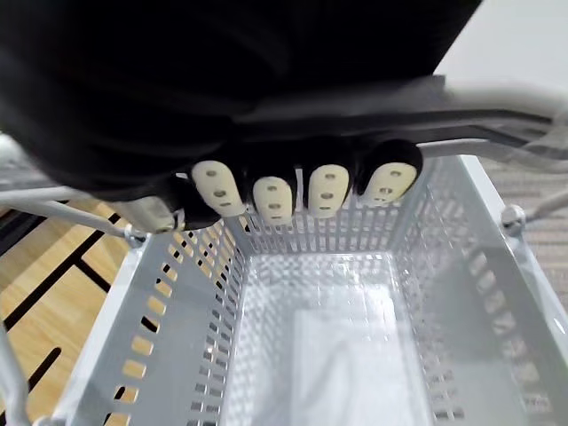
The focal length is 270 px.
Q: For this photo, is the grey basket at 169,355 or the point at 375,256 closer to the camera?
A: grey basket at 169,355
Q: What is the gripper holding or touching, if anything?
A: The basket's handles
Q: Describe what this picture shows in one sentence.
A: A black robot hand with pale fingertip pads grips the handles of an empty, light grey plastic basket with slotted sides.
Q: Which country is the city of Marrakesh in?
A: Marrakesh is in Morocco.
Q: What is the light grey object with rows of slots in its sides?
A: It is a plastic basket.
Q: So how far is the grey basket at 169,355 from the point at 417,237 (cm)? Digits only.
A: 26.6
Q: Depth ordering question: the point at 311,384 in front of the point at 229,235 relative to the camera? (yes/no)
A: yes
